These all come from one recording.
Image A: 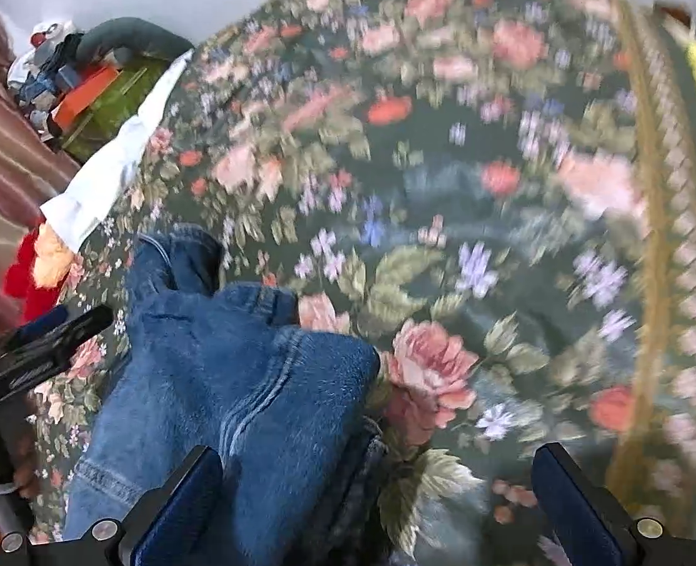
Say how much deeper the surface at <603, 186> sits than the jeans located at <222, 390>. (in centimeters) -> Around 2.4 centimeters.
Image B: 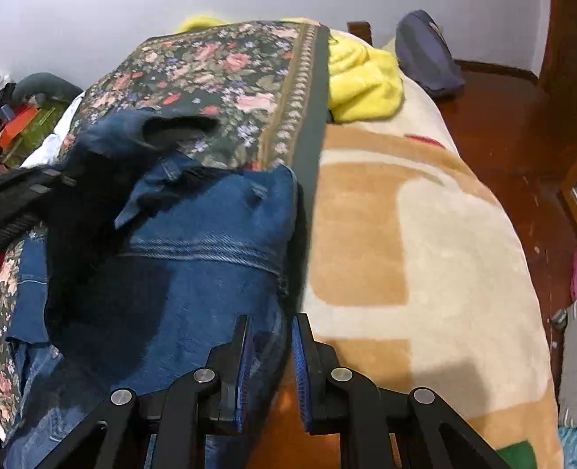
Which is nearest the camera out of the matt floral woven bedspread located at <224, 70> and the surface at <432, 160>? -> The surface at <432, 160>.
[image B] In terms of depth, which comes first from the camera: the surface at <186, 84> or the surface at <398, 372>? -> The surface at <398, 372>.
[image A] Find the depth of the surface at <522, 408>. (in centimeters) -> Around 14.4 centimeters.
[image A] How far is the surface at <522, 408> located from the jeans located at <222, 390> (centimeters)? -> Around 12.4 centimeters.
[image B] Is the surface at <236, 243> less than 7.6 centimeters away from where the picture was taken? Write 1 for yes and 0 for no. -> 0
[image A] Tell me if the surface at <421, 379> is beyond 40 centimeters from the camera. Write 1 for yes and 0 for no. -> 0
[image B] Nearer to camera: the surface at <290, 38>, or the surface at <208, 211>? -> The surface at <208, 211>.
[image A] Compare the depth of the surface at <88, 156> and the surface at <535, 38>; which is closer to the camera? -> The surface at <535, 38>.
